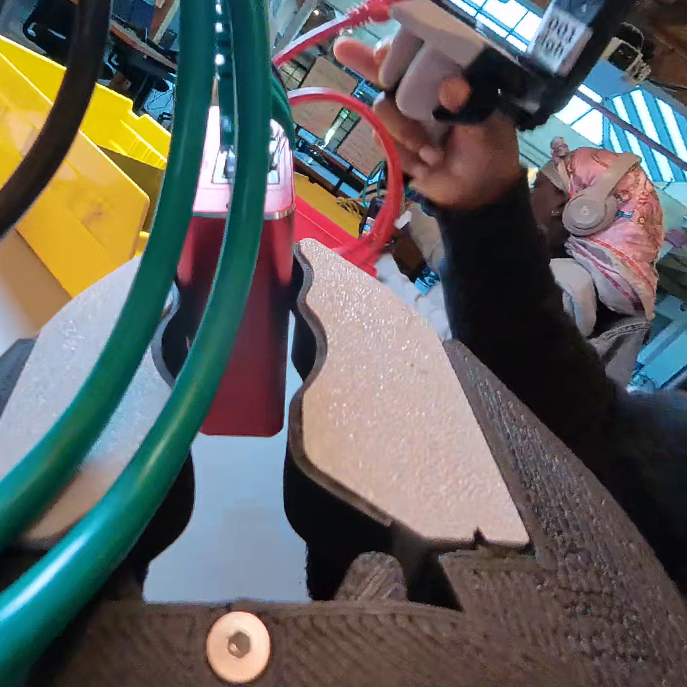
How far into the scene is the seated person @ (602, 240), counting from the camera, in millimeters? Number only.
1183
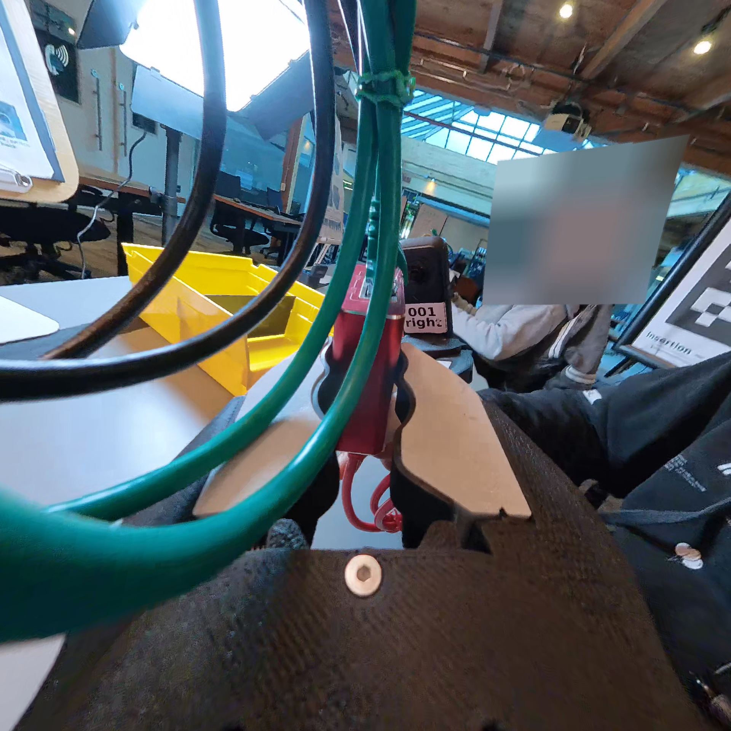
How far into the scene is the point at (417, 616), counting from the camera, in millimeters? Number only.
45
